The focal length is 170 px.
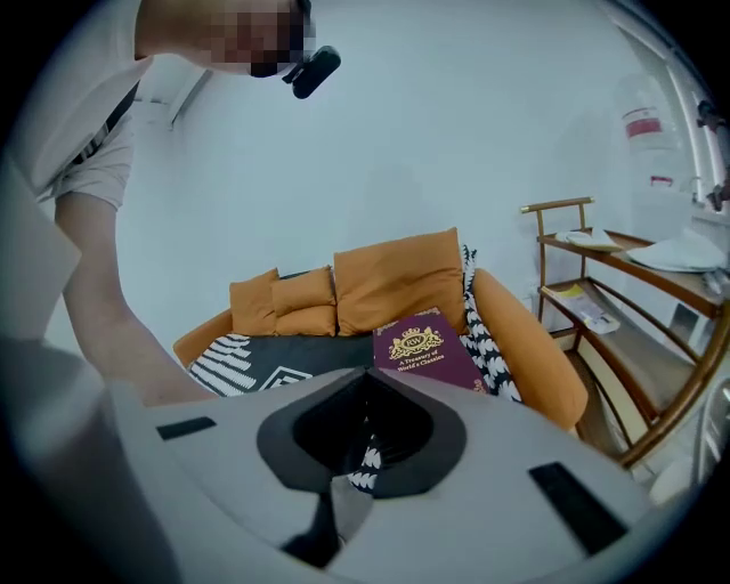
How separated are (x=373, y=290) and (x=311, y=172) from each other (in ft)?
2.25

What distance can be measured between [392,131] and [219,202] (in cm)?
133.6

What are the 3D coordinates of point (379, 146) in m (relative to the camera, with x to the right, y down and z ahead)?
(0.051, -0.622, 0.652)

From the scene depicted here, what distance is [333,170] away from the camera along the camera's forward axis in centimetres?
74.5

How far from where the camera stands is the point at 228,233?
108.5 cm

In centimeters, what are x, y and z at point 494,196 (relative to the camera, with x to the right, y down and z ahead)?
(53.4, -37.4, 58.6)

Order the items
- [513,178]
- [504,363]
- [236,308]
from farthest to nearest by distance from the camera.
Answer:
[236,308] > [513,178] > [504,363]

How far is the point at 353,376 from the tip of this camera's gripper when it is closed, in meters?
0.01

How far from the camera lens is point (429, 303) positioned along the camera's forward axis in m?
0.57

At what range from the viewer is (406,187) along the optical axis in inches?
27.11

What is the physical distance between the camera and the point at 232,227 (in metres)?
1.05

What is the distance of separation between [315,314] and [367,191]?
0.63 m

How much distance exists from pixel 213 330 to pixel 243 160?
1.19 m

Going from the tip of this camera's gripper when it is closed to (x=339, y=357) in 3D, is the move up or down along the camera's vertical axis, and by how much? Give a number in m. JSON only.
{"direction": "down", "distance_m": 0.212}

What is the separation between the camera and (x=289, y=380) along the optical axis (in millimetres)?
542

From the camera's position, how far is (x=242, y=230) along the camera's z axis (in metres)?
1.03

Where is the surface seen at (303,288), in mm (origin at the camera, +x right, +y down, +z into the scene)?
(-318, 14, 828)

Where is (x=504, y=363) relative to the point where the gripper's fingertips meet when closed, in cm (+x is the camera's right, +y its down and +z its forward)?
(29.5, 11.2, 18.3)

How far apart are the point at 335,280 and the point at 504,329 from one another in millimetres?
653

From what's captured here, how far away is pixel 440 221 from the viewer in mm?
696

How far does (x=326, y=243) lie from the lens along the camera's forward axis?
0.88m

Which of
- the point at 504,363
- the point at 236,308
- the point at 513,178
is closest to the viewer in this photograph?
the point at 504,363

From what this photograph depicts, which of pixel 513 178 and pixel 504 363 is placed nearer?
pixel 504 363

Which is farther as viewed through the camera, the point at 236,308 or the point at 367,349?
the point at 236,308

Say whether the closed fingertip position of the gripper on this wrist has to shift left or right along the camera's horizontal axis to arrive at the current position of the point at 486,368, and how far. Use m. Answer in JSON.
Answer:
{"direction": "right", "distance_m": 0.291}

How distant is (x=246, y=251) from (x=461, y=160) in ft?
4.51
